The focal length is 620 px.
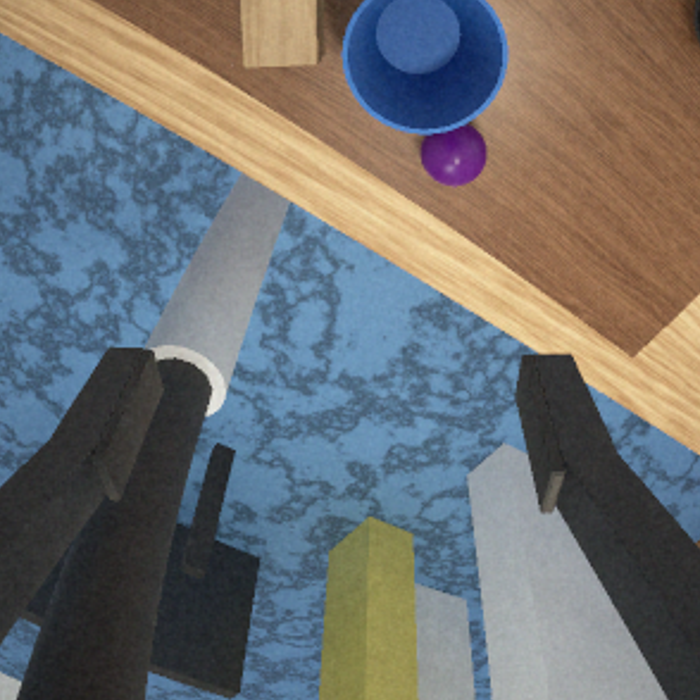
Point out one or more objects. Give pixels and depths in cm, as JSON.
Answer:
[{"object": "cup", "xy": [425, 53], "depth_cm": 38.9}, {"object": "ball", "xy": [453, 155], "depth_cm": 39.1}]

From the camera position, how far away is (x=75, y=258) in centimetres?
141.7

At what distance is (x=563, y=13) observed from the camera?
1.198ft

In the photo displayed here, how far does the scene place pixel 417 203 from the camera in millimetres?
463

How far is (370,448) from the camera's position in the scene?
5.733 feet

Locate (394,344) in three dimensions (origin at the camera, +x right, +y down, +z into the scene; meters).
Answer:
(0.109, -0.015, 1.519)

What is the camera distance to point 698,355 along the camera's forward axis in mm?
537

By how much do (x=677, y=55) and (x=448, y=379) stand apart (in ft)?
4.075

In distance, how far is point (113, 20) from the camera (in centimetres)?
38.4

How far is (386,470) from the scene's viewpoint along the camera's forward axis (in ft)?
5.904

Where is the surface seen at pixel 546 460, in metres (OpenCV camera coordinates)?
(0.032, 0.018, 0.095)

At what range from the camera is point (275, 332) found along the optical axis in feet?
4.976
